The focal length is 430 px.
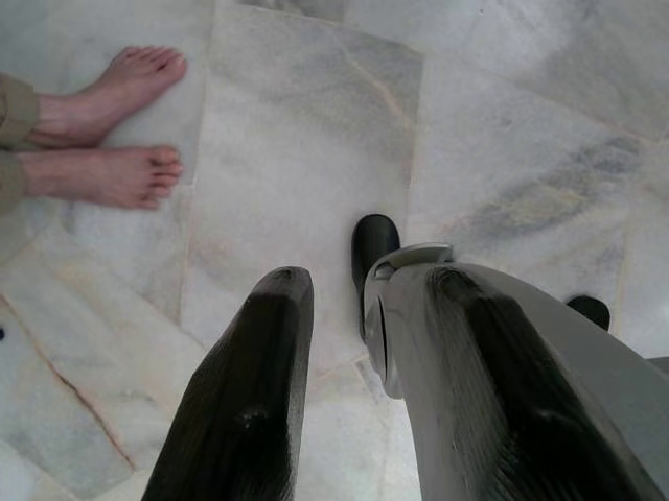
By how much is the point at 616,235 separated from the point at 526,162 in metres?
0.172

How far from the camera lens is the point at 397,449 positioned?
0.654m

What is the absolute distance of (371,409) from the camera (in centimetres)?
65.4

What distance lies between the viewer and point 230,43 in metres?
0.657

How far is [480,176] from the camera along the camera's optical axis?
25.01 inches

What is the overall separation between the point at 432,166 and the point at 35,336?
693mm

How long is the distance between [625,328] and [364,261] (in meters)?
0.403

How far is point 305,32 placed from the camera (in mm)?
649

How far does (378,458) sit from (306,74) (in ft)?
1.981

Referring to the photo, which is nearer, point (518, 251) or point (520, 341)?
point (520, 341)

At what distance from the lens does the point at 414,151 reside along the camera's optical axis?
2.098 feet

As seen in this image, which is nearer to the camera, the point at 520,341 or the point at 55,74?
the point at 520,341

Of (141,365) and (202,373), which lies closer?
(202,373)

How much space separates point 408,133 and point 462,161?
0.302 ft

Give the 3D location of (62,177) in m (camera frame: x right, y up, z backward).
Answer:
(-0.404, 0.107, -0.619)

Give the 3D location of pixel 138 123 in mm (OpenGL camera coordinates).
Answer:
(-315, 202, -669)

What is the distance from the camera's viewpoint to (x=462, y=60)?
2.086 ft

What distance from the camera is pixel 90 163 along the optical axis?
2.041 ft

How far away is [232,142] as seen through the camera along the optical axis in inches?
25.87

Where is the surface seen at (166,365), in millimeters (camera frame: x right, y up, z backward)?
(-271, -184, -673)

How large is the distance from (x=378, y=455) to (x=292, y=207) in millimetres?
407
